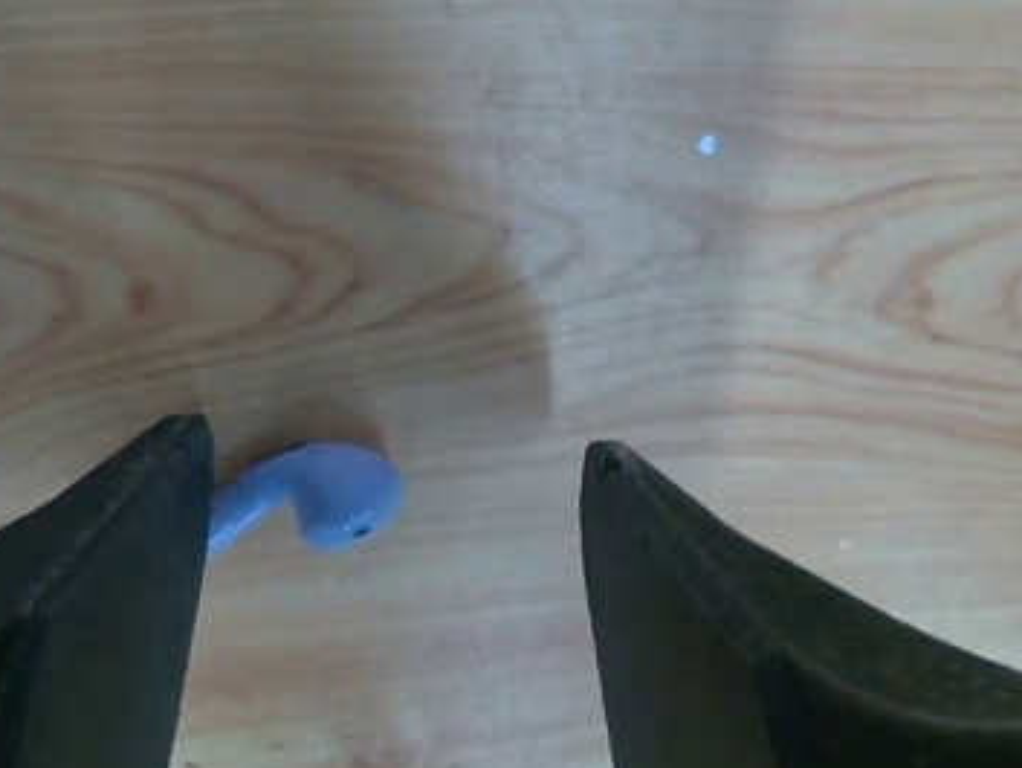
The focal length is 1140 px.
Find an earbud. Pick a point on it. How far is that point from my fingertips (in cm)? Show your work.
Where the fingertips would meet: pixel (388, 450), depth ≈ 14.9 cm
Earbud: pixel (340, 488), depth ≈ 15.2 cm
Forward = object depth − fingertip depth = 15.2 − 14.9 = 0.3 cm
Right of the fingertips ≈ -0.7 cm
Down from the fingertips ≈ 0.6 cm
Distance = √(forward² + right² + down²) = √(0.3² + (-0.7)² + 0.6²) = 1.0 cm
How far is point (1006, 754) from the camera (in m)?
0.044
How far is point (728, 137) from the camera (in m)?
0.146
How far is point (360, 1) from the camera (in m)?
0.129
